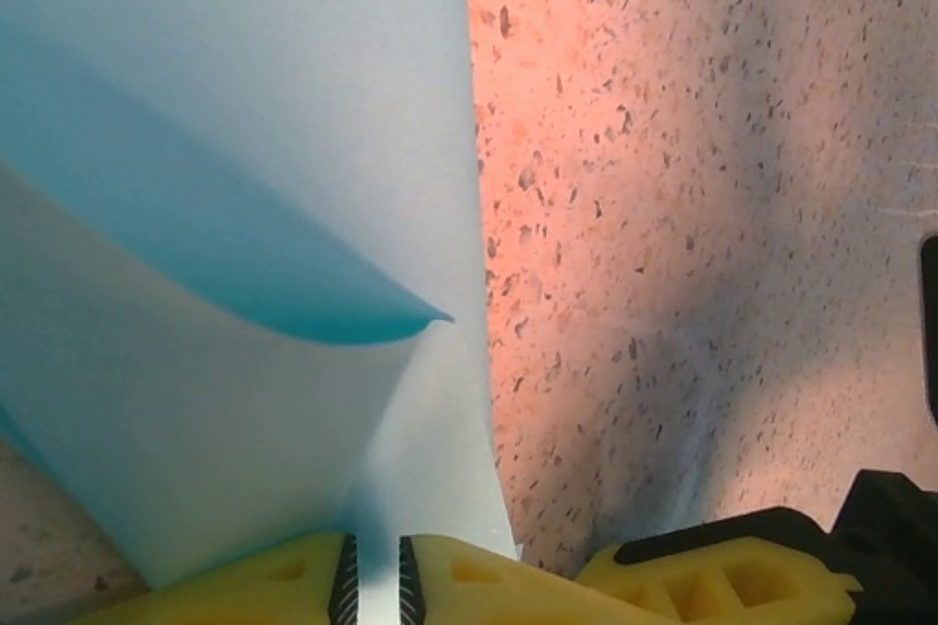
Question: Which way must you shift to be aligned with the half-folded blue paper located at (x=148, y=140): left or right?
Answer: Left

